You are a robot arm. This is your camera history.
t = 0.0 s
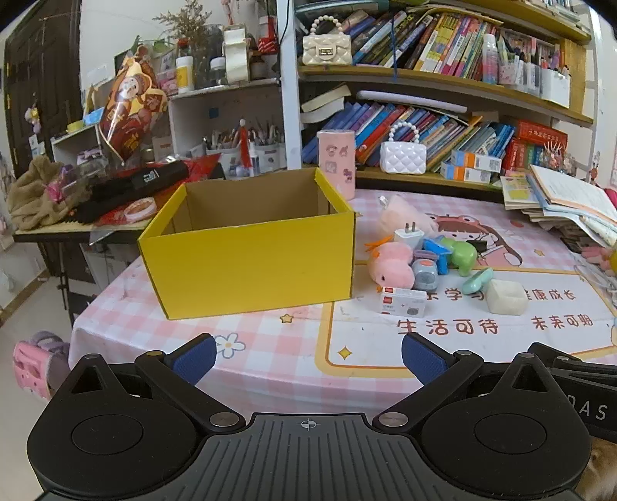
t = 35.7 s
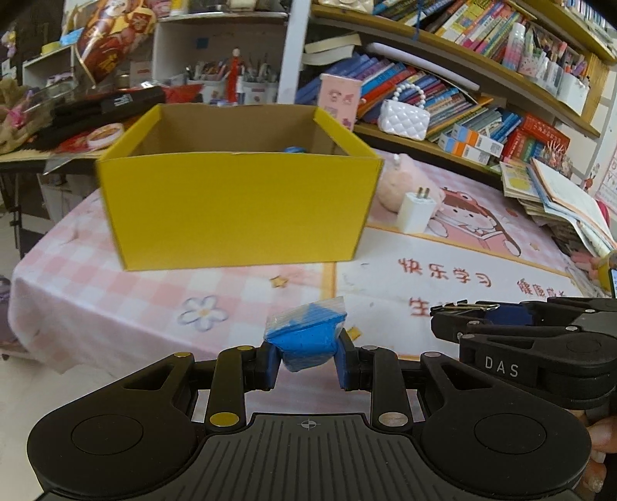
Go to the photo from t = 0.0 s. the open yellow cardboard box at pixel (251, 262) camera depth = 31.0 cm.
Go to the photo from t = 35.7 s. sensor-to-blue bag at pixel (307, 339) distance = 12.4 cm.
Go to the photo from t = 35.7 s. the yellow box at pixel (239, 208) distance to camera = 22.9 cm.
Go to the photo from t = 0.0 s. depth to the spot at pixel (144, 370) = 7.8 cm.
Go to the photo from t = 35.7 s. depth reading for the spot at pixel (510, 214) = 53.7 cm.
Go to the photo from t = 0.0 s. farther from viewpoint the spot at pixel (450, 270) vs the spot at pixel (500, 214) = The spot at pixel (500, 214).
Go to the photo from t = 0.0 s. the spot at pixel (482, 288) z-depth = 36.0 cm.
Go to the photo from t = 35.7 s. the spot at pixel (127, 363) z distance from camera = 24.0 cm.
